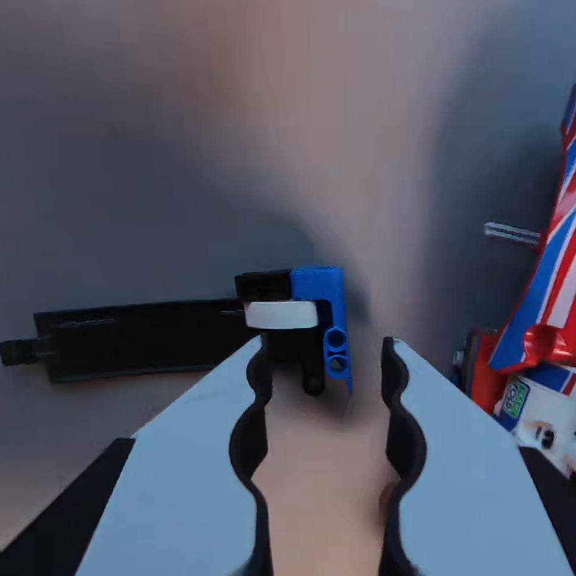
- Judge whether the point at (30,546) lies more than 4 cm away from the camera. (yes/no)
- yes
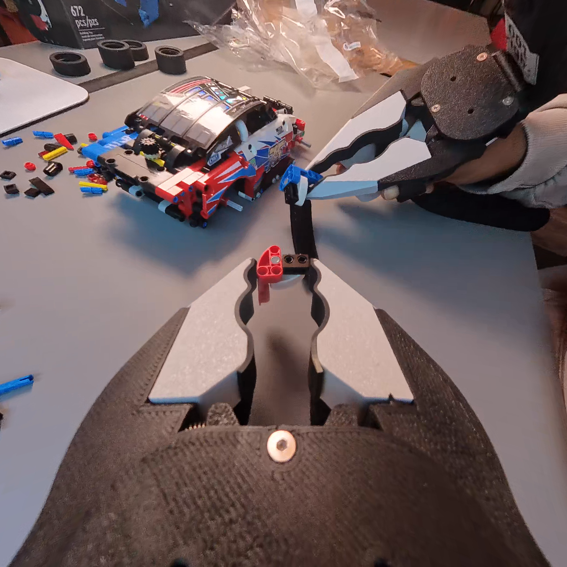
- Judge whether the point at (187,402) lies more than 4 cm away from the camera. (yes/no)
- yes
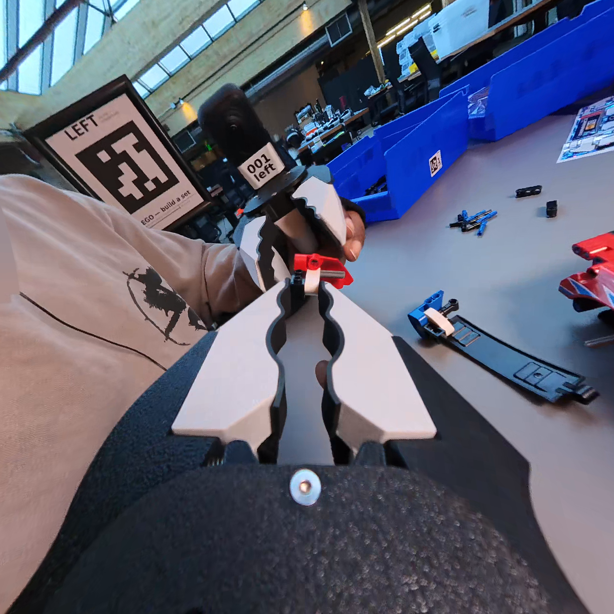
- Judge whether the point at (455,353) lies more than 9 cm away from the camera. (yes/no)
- yes
